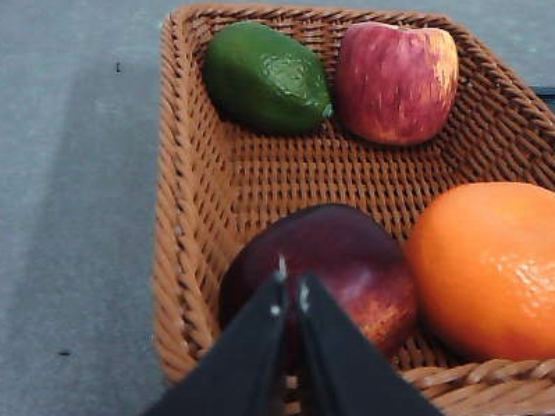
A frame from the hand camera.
Input: Reading this photo left to right like a line of text, which comes first, the dark red apple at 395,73 or the large orange at 516,267?
Output: the dark red apple
Input: If this photo were cut into a left photo and a right photo, which one, left or right, would the dark red apple mostly fit into?
Output: right
Input: If this picture were rotated 90 degrees clockwise, which of the dark red apple or the large orange at 516,267 would be further left?
Output: the large orange
Input: Turn the image upside down: which of the large orange at 516,267 or the dark red apple would now appear higher?
Output: the large orange
Input: If the camera panned right, would the large orange at 516,267's distance from the centre of the view grow?
Output: no
